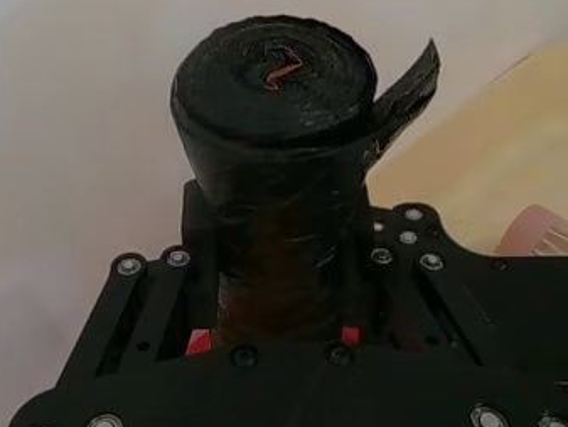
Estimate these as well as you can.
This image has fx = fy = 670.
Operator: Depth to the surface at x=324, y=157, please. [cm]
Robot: The surface at x=324, y=157 sits about 13.9 centimetres away.
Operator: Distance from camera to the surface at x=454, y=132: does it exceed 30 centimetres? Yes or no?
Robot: yes
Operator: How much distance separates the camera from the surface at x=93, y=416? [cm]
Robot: It's 10.9 centimetres away.
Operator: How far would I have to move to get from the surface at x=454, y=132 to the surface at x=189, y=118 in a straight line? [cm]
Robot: Roughly 38.8 centimetres in a straight line.
